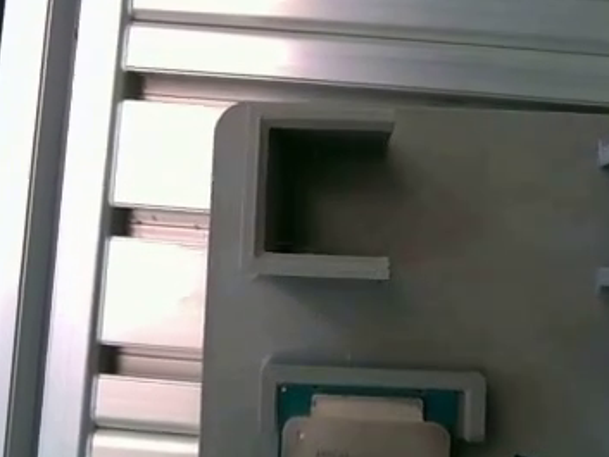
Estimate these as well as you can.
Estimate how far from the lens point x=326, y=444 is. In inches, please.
6.8 inches
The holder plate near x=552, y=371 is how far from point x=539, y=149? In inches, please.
2.4 inches
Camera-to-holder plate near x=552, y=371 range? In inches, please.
7.3 inches
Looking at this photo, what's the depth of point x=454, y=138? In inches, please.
7.5 inches
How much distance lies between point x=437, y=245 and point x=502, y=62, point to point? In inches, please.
2.2 inches
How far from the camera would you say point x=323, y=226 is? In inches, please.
7.5 inches
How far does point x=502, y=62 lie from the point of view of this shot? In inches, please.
7.7 inches
